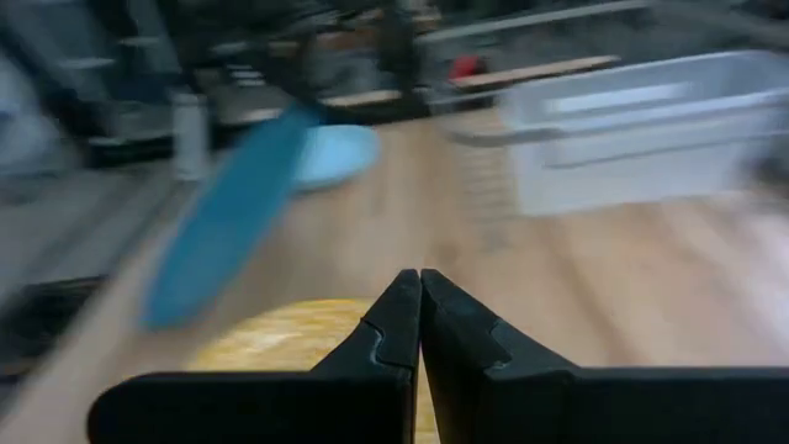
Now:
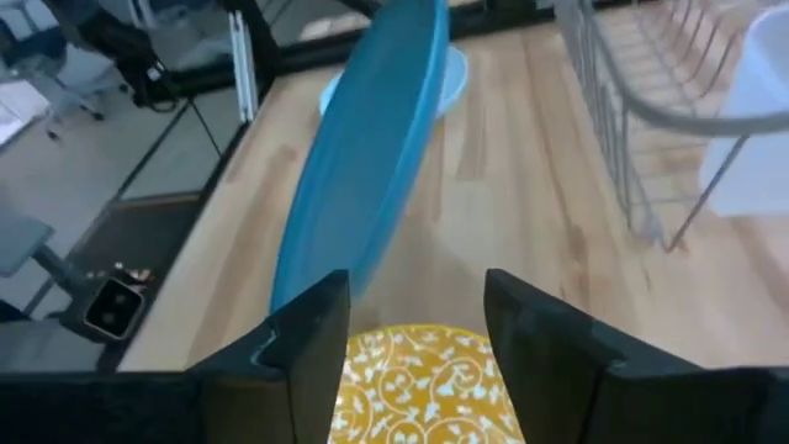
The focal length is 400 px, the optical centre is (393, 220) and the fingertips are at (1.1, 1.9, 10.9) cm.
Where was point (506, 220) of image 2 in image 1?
[398, 241]
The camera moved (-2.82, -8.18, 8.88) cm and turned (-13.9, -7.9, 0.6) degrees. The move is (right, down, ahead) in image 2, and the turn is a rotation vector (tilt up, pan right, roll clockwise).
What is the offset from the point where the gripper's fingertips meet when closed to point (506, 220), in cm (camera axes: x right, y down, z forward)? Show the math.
Match in image 1: (398, 241)
Lens distortion: small
With the camera's turn undone = (398, 241) rotated by (13.9, 7.9, -0.6) degrees = (454, 142)
Disparity in y = 142 − 220 = -78 px
Pixels from centre = 142 − 220 = -78 px
Depth = (focal length × move down − pixels from centre × move ahead) ÷ disparity = (400 × (-8.18) − (-78) × 8.88) ÷ (-78) = (-3272 − (-692.64)) ÷ (-78) = -2579.36 ÷ (-78) = 33.1 cm
Right of the camera = (x − centre x) × depth ÷ focal length = (506 − 393) × 33.1 ÷ 400 = 9.4 cm
Down from the camera = (y − centre y) × depth ÷ focal length = (220 − 220) × 33.1 ÷ 400 = 0.0 cm
From the fingertips = (right, down, depth) − fingertips = (9.4, 0.0, 33.1) − (1.1, 1.9, 10.9) = (8.3, -1.9, 22.2) cm
Would the fingertips close on that exact spot? no
